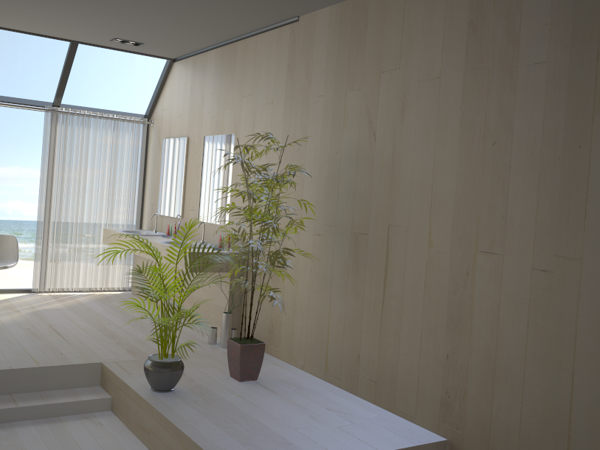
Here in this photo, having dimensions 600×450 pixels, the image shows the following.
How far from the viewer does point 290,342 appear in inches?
203

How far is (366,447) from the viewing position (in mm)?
3557

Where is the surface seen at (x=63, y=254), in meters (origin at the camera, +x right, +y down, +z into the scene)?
(-2.69, 0.34, 7.32)

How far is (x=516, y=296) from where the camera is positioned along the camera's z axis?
3434mm

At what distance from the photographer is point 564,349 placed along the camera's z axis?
3204mm

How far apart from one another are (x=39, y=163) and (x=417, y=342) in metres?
14.8

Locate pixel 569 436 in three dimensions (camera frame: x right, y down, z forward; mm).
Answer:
(1265, 993, 3175)

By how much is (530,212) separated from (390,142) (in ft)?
3.80

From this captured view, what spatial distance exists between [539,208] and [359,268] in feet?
4.77

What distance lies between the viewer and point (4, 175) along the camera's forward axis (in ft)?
53.4

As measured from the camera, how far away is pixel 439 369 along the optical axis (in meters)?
3.86

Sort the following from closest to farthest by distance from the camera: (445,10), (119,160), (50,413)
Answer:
1. (445,10)
2. (50,413)
3. (119,160)

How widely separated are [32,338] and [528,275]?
3.86 meters

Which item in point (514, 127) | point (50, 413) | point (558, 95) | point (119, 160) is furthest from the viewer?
point (119, 160)

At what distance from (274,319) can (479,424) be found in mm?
2121

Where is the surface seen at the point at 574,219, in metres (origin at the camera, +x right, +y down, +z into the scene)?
(1.31, -0.03, 3.18)

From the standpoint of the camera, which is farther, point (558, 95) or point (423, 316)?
point (423, 316)

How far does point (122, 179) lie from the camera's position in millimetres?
7667

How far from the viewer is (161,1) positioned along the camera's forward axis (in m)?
5.01

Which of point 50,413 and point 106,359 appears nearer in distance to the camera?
point 50,413

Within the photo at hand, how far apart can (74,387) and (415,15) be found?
136 inches

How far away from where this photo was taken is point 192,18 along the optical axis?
548 cm
